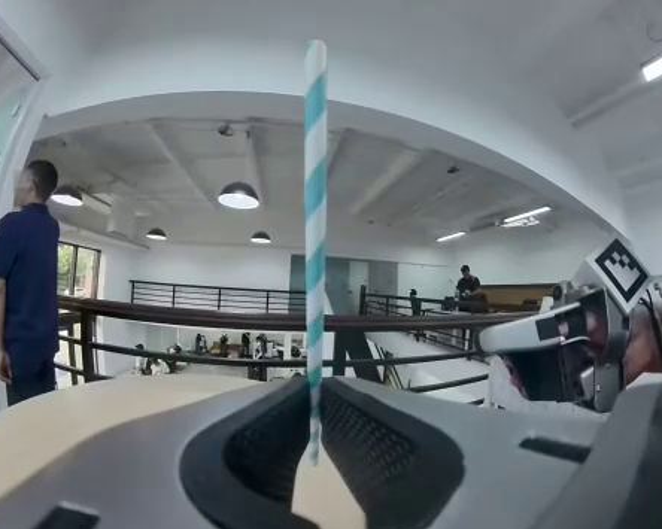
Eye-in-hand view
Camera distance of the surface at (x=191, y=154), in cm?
362.6

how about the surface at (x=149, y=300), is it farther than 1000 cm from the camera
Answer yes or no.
no

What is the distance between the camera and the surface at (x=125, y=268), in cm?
526.6

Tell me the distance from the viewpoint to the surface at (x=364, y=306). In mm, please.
7174

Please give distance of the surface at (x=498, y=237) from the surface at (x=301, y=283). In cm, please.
618.6

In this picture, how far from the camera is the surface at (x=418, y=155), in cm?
381.1

